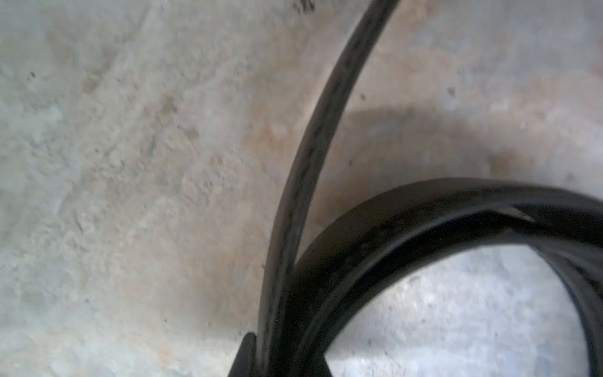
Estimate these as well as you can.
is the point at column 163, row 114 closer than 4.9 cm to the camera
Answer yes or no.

No

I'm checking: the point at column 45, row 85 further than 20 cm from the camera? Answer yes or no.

No

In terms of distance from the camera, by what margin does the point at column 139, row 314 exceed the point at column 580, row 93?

About 2.3 cm

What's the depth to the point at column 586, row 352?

About 10.1 cm

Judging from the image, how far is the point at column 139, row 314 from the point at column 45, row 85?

About 9.8 cm

